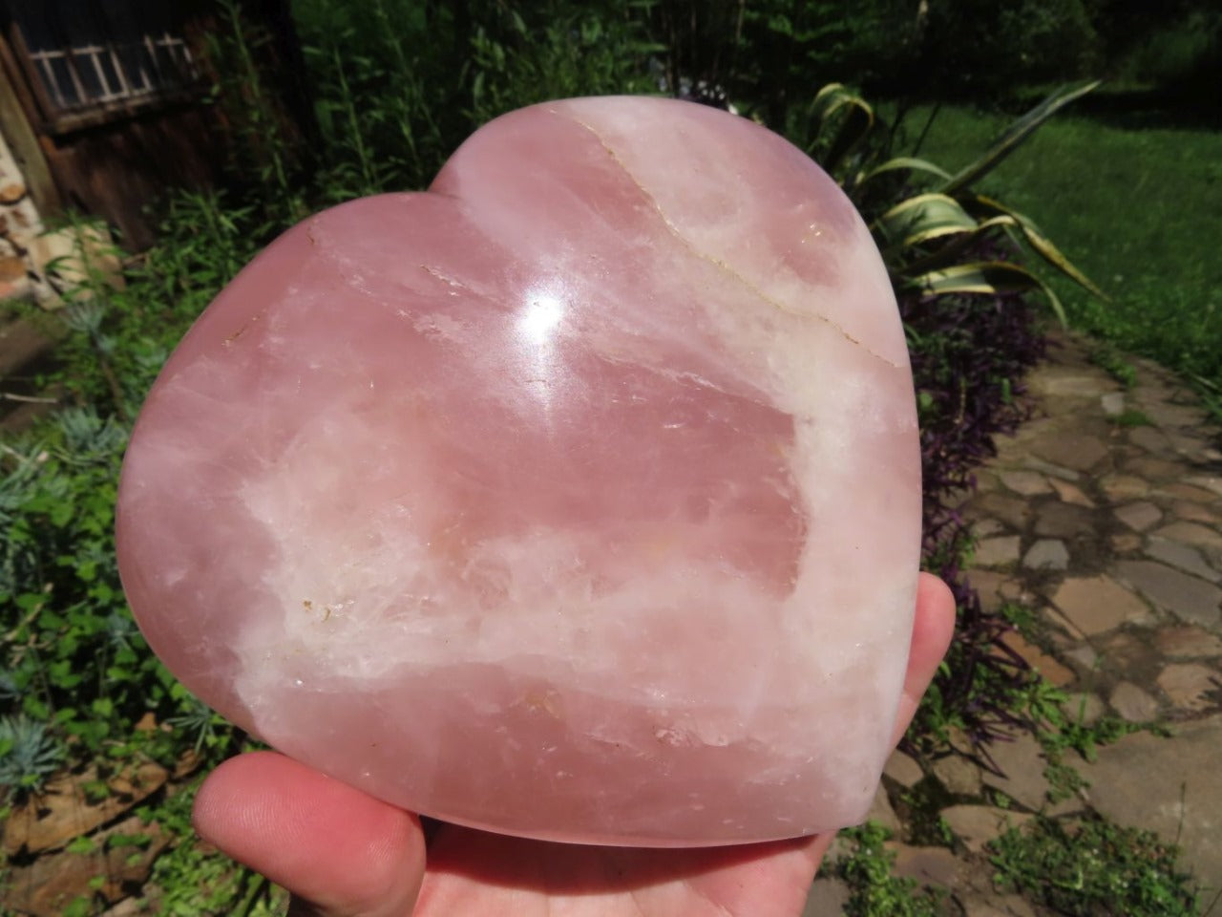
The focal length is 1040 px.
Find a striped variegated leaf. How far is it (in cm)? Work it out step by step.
Position in the image: (1015, 136)
Endpoints: (943, 192), (1098, 79)
Size in pixels = √((1098 - 943)² + (192 - 79)²) = 192 px
Real size ≈ 38.0 cm
Distance = focal length × real size / size in pixels = 1040 × 38.0 / 192 = 205.8 cm
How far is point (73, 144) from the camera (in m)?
2.325
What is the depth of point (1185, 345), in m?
2.554
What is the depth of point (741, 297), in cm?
93.6
